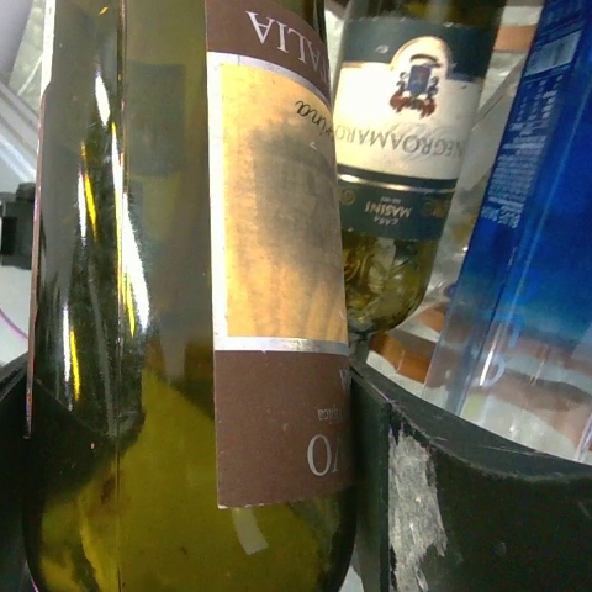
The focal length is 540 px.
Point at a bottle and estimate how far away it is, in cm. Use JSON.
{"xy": [189, 496], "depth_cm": 9.2}
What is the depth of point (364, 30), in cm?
25.4
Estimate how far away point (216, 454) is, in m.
0.094
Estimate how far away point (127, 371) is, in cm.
9.6
